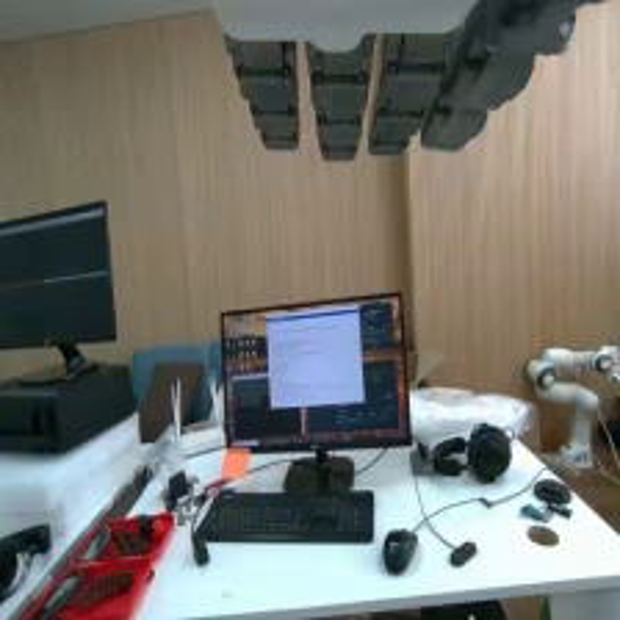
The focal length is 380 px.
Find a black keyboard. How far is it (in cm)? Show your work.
Pixel: (233, 518)
Edges: (206, 516), (372, 516)
Size in pixels = 372 - 206 = 166 px
Physical size: about 43.0 cm
Depth = focal length * physical size / size in pixels = 380 * 43.0 / 166 = 98.4 cm
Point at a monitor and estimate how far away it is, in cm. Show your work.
Pixel: (319, 377)
Edges: (226, 399), (406, 387)
Size in pixels = sqrt((406 - 226)^2 + (399 - 387)^2) = 180 px
Physical size: about 52.4 cm
Depth = focal length * physical size / size in pixels = 380 * 52.4 / 180 = 110.6 cm
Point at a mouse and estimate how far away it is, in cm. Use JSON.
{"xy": [399, 546], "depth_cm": 78.3}
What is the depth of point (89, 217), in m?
1.15
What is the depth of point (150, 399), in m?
2.40
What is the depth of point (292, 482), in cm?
109.3
